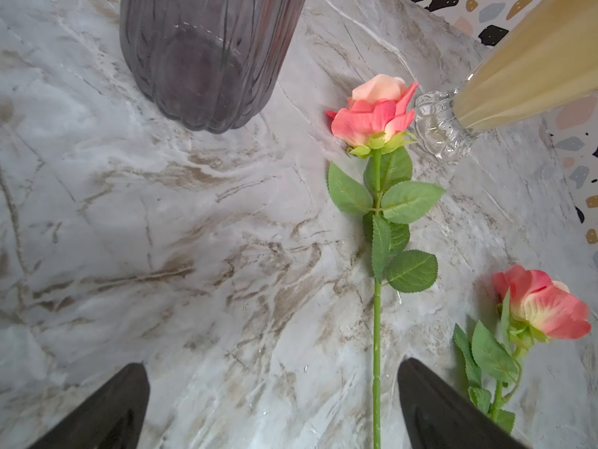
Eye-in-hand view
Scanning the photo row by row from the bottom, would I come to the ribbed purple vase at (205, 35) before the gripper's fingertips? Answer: No.
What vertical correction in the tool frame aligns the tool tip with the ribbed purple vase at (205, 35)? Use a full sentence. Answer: In the eye-in-hand camera, the up/down gap between the gripper's aim and the ribbed purple vase is 4.2 in up.
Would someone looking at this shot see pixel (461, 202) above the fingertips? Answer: Yes.
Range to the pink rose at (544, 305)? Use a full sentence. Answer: The camera sees the pink rose at (544, 305) at a depth of 10.1 in.
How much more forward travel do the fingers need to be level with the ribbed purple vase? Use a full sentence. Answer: The axial distance from the jaws to the ribbed purple vase is 3.7 in.
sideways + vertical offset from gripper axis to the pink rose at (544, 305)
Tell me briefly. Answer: Move the gripper 10.6 in right and 3.7 in down.
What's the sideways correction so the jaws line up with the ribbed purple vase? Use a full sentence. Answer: The side-to-side move that centers the gripper on the ribbed purple vase is 1.3 in left.
